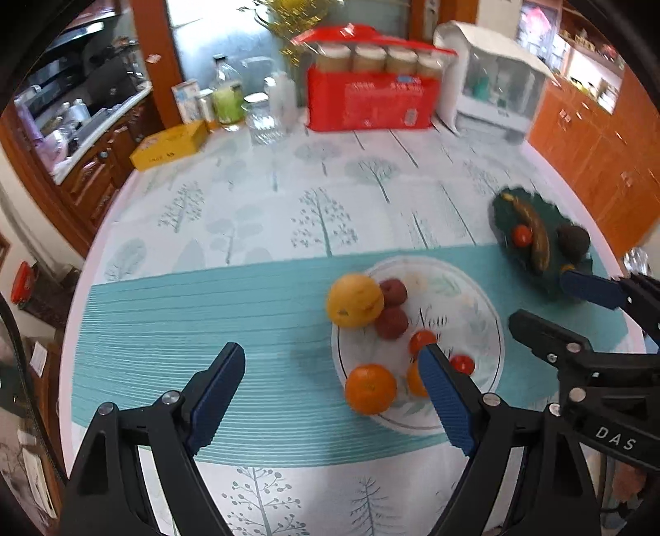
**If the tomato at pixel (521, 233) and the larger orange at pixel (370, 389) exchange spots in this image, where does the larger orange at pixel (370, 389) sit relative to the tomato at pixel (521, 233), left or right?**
right

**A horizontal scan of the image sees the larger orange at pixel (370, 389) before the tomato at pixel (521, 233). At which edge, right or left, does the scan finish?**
right

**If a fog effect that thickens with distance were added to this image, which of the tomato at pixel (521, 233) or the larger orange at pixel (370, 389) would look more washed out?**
the tomato

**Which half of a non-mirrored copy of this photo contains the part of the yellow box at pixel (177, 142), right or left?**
left

